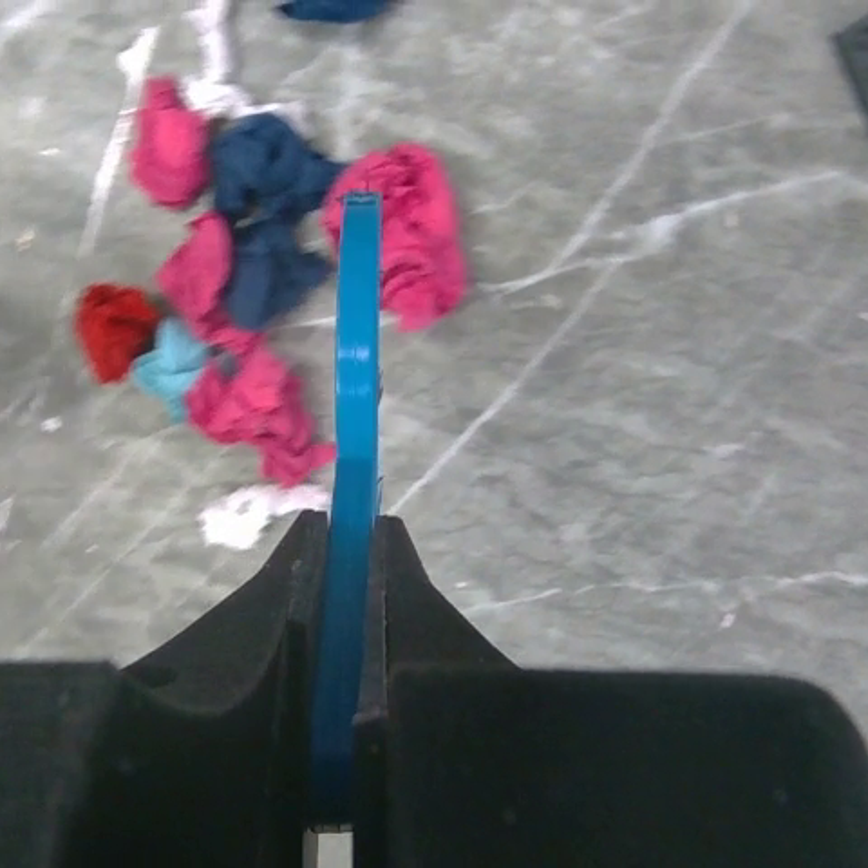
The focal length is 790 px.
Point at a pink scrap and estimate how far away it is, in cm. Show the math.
Pixel: (243, 405)
Endpoints: (209, 363), (315, 470)
Apparent size = √((315 - 209)² + (470 - 363)²) = 151 px
Physical size ≈ 6.5 cm
Distance from the camera = focal length · physical size / apparent size = 790 · 6.5 / 151 = 34.0 cm
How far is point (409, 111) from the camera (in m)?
0.330
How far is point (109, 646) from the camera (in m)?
0.376
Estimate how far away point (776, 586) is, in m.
0.372
